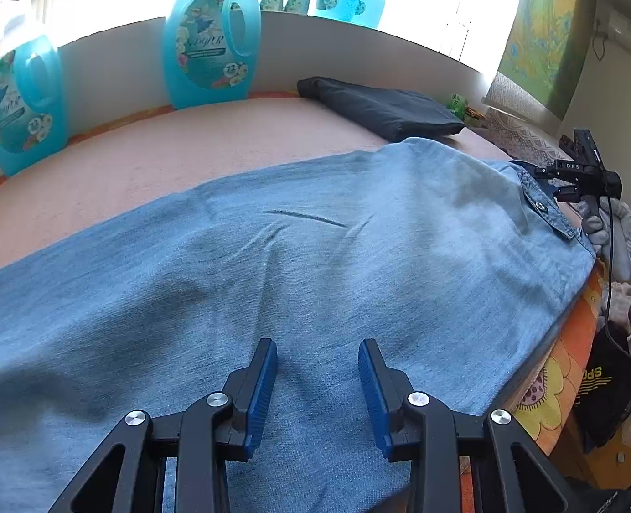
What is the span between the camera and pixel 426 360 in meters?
0.13

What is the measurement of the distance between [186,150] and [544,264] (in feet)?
1.22

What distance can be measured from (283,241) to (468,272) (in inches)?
4.90

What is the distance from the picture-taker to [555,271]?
0.629 ft

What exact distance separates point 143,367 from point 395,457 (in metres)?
0.10

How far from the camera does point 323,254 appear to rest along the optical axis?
159mm

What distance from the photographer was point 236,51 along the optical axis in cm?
35.8

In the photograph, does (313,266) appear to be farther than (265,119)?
No

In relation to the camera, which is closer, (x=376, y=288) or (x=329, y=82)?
(x=376, y=288)

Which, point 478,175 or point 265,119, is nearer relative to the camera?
point 478,175

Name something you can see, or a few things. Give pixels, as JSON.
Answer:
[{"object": "pale glove", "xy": [619, 236]}]

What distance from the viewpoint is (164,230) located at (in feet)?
0.54

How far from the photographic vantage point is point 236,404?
72 mm

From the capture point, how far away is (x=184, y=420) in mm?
62

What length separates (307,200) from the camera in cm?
20.1

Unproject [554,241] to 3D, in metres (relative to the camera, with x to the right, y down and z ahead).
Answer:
(0.275, -0.023, 0.240)

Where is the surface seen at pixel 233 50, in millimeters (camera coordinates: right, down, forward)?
(-131, -333, 352)

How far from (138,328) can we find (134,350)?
0.034ft
